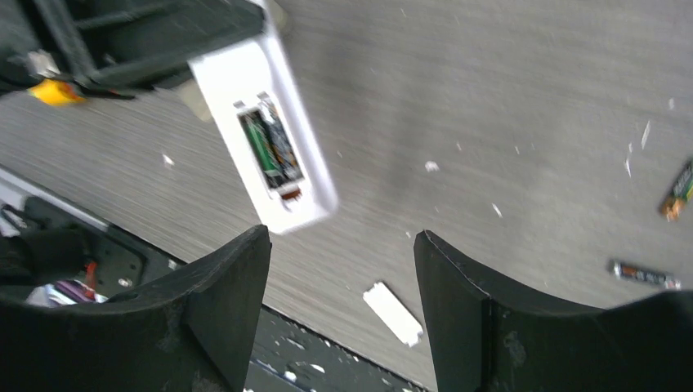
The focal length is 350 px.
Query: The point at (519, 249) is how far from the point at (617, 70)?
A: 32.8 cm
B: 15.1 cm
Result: B
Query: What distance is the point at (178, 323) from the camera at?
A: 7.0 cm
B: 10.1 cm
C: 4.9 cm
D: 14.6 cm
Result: A
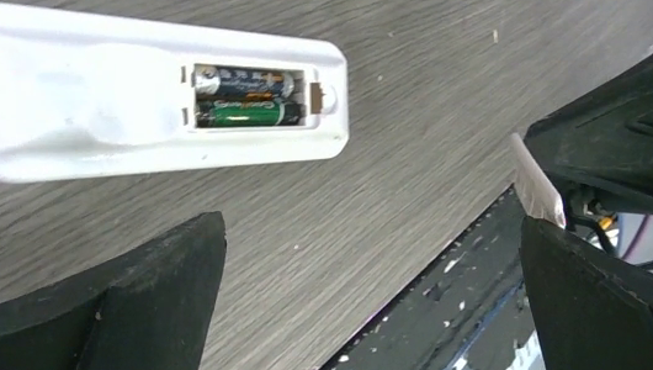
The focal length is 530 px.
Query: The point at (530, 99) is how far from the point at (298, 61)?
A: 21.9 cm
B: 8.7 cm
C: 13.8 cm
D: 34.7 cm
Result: A
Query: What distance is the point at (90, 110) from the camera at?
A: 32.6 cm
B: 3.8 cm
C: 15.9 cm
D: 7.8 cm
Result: C
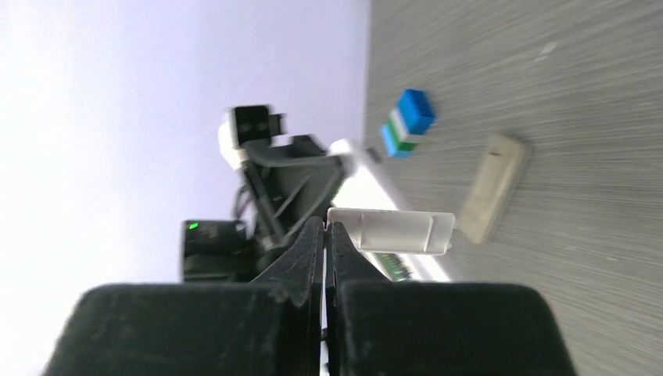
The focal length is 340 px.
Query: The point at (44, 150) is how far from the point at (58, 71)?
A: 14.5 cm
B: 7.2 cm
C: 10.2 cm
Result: A
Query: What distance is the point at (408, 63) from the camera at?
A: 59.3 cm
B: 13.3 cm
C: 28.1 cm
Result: A
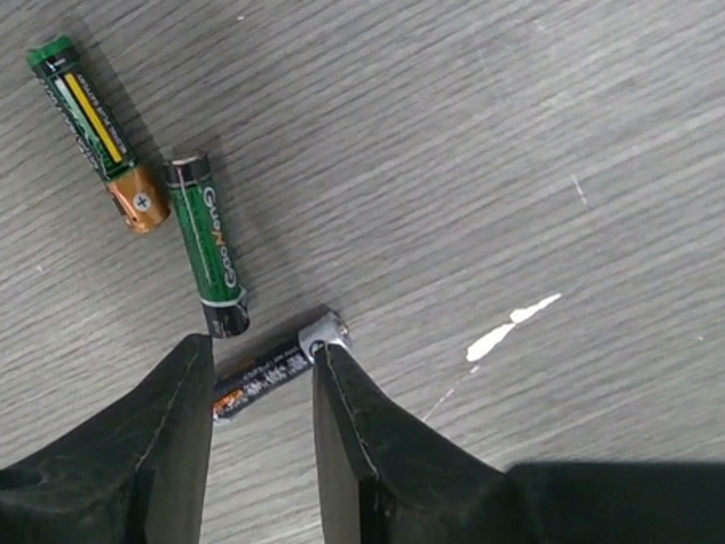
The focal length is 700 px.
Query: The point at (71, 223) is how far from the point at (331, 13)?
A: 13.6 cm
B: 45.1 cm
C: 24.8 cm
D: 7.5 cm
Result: D
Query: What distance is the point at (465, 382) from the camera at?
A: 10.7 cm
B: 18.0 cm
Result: B
